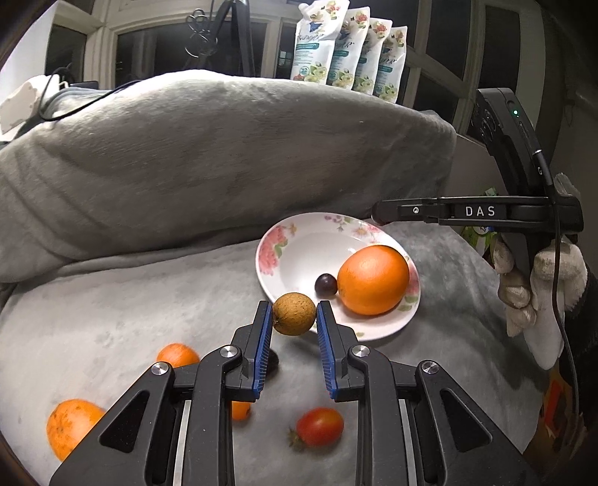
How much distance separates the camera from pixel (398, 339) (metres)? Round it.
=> 0.20 metres.
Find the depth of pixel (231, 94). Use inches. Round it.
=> 7 inches.
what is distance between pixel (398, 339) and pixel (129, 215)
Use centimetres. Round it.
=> 30 centimetres.
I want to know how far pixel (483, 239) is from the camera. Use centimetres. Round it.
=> 58 centimetres.
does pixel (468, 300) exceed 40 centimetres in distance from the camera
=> No.
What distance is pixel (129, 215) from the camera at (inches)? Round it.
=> 8 inches.
